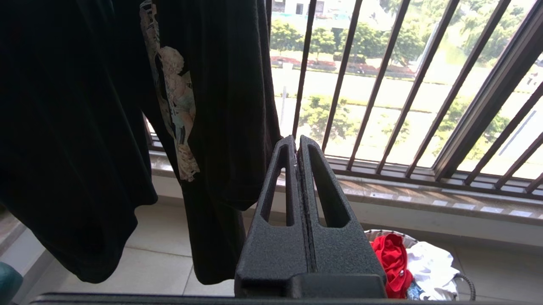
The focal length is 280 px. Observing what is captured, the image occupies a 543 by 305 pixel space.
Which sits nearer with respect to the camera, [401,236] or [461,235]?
[401,236]

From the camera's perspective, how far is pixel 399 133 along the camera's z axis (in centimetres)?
109.3

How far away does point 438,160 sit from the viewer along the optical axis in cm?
118.3

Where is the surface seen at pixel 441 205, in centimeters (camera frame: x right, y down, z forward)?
(73.0, 21.1, 115.0)

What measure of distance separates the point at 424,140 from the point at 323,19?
0.618m

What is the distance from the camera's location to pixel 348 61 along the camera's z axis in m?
0.905

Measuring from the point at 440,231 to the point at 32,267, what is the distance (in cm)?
178.0

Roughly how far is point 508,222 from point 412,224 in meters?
0.374

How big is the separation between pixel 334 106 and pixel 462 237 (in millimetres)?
927

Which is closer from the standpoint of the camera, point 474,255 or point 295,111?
point 295,111

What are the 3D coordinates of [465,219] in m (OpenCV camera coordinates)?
(0.860, 0.282, 1.187)

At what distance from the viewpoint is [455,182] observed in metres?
1.174

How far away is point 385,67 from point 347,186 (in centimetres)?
52.5

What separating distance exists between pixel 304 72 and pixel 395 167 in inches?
24.38

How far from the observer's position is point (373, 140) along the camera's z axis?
1.130m

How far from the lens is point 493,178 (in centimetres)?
118.1

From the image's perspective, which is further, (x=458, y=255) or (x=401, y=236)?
(x=458, y=255)

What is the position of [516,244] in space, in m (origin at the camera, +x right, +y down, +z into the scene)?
(1.151, 0.415, 1.258)

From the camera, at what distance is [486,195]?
118.0 centimetres

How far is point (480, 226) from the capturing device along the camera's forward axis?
3.965 feet

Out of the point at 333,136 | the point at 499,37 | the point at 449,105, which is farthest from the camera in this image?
the point at 333,136

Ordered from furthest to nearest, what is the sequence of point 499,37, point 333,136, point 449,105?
point 333,136, point 449,105, point 499,37

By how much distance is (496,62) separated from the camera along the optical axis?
0.859m
